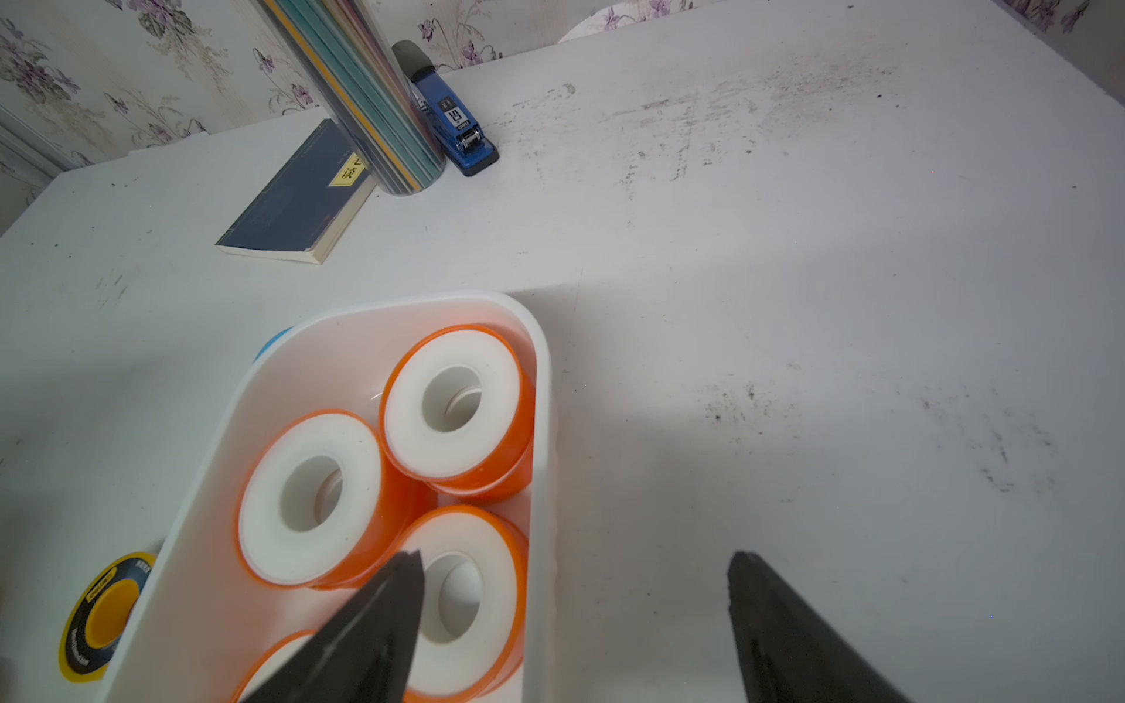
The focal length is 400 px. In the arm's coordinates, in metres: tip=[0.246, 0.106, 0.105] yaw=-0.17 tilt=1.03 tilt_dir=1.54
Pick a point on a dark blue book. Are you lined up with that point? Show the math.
Dark blue book: pixel (295, 221)
Going straight down, the gripper lands at: (614, 591)
Offset right in the picture ≈ -0.279 m
Offset up in the picture ≈ 0.273 m
Picture right, in the arm's axes = (cos(yaw), sin(yaw)) = (cos(-0.17), sin(-0.17)) = (0.986, -0.169)
Picture up, in the arm's axes = (-sin(yaw), cos(yaw)) = (0.169, 0.986)
Move = offset right × picture right + offset up × picture up = -0.279 × (0.986, -0.169) + 0.273 × (0.169, 0.986) = (-0.229, 0.316) m
Goal = tip + move = (0.246, 0.106) + (-0.229, 0.316) = (0.017, 0.422) m
Length of the move = √((-0.229)² + 0.316²) = 0.390 m
Lined up (within 0.02 m)? 0.390 ≥ 0.02, so no
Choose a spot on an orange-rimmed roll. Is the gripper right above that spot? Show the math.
Orange-rimmed roll: pixel (470, 457)
Going straight down, the gripper lands at: (614, 591)
Offset right in the picture ≈ -0.053 m
Offset up in the picture ≈ 0.044 m
Picture right, in the arm's axes = (cos(yaw), sin(yaw)) = (cos(-0.17), sin(-0.17)) = (0.986, -0.169)
Picture up, in the arm's axes = (-sin(yaw), cos(yaw)) = (0.169, 0.986)
Move = offset right × picture right + offset up × picture up = -0.053 × (0.986, -0.169) + 0.044 × (0.169, 0.986) = (-0.045, 0.052) m
Goal = tip + move = (0.246, 0.106) + (-0.045, 0.052) = (0.201, 0.158) m
Length of the move = √((-0.045)² + 0.052²) = 0.069 m
Lined up (within 0.02 m)? 0.069 ≥ 0.02, so no
